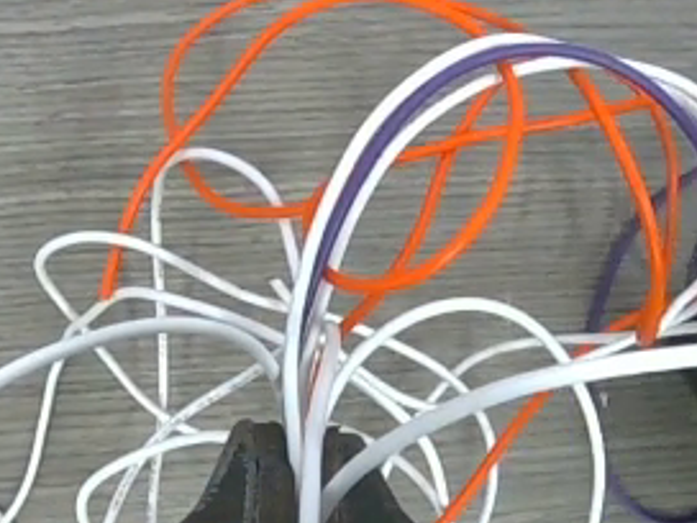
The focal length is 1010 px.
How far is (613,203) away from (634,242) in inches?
0.40

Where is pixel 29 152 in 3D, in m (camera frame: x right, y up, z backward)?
(-0.068, 0.023, -0.214)

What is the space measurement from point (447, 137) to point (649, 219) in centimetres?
4.5

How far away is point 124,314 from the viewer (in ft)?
0.712

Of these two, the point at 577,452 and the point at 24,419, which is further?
the point at 577,452

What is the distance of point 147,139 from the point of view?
21.8 cm

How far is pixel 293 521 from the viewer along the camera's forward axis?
0.113m

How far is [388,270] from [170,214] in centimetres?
5.0

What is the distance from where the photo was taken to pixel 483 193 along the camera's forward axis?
23.0 centimetres

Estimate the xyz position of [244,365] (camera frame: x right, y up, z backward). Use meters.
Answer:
(-0.023, -0.023, -0.223)

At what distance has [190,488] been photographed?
8.76 inches

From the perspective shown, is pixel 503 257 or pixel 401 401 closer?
pixel 401 401

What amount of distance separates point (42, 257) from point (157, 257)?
2.5cm

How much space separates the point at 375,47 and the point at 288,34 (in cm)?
1.9

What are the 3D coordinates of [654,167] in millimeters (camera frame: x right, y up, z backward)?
(70, 21, -233)

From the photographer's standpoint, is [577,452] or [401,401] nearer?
[401,401]

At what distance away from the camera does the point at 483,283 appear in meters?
0.231

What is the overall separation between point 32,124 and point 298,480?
126 mm

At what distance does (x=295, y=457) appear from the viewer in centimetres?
12.7

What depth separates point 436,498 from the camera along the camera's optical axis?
0.223m

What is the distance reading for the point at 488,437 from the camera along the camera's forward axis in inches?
8.86
